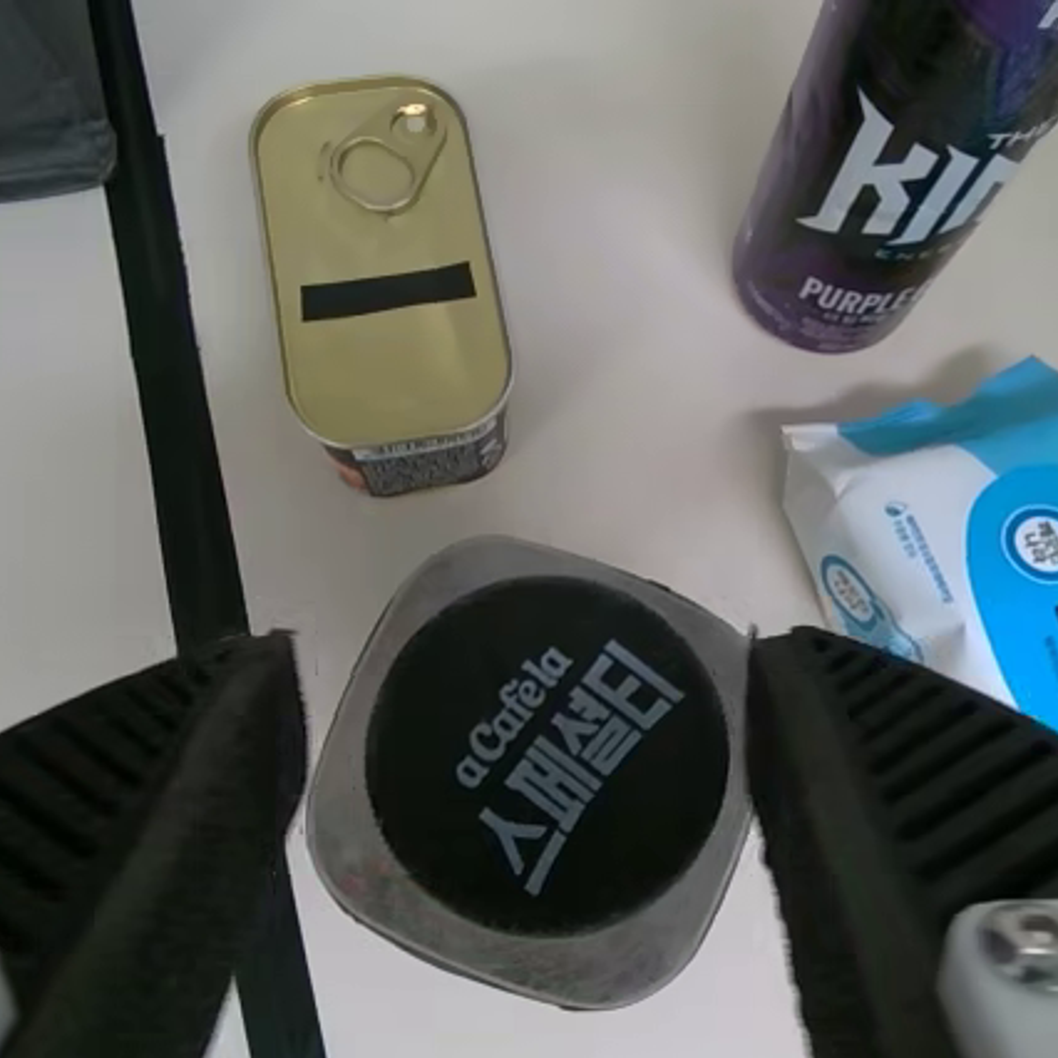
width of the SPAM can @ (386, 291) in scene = 0.055 m
